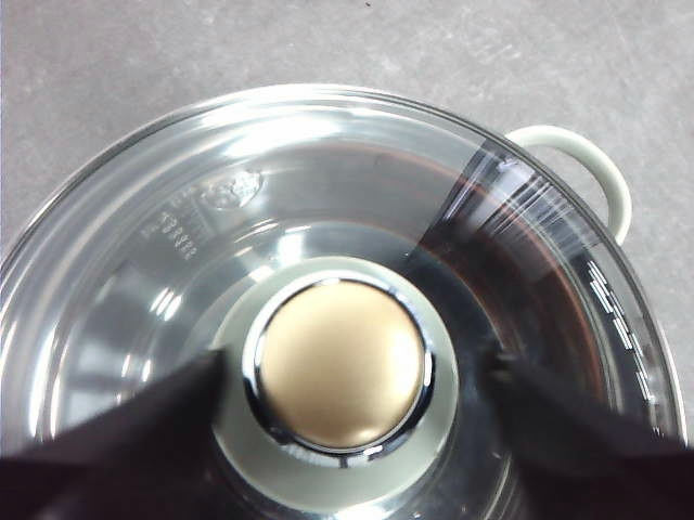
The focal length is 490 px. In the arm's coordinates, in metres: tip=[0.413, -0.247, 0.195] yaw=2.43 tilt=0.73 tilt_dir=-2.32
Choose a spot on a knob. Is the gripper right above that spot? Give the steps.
Knob: pixel (338, 363)
Where the gripper would land: (354, 359)
Error right in the picture ≈ -0.004 m
Error up in the picture ≈ -0.003 m
Picture right, in the arm's axes = (cos(yaw), sin(yaw)) = (cos(2.43), sin(2.43)) = (-0.757, 0.653)
Picture up, in the arm's axes = (-sin(yaw), cos(yaw)) = (-0.653, -0.757)
Move = error right × picture right + error up × picture up = -0.004 × (-0.757, 0.653) + (-0.003) × (-0.653, -0.757) = (0.005, 0.000) m
Target = tip + move = (0.413, -0.247) + (0.005, 0.000) = (0.418, -0.247) m
Length of the move = √(0.005² + 0.000²) = 0.005 m
Lined up (within 0.02 m)? 0.005 < 0.02, so yes
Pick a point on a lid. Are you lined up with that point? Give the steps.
Lid: pixel (324, 195)
Where the gripper would land: (354, 359)
Error right in the picture ≈ -0.012 m
Error up in the picture ≈ 0.084 m
Picture right, in the arm's axes = (cos(yaw), sin(yaw)) = (cos(2.43), sin(2.43)) = (-0.757, 0.653)
Picture up, in the arm's axes = (-sin(yaw), cos(yaw)) = (-0.653, -0.757)
Move = error right × picture right + error up × picture up = -0.012 × (-0.757, 0.653) + 0.084 × (-0.653, -0.757) = (-0.046, -0.071) m
Target = tip + move = (0.413, -0.247) + (-0.046, -0.071) = (0.367, -0.318) m
Length of the move = √((-0.046)² + (-0.071)²) = 0.085 m
Lined up (within 0.02 m)? 0.085 ≥ 0.02, so no
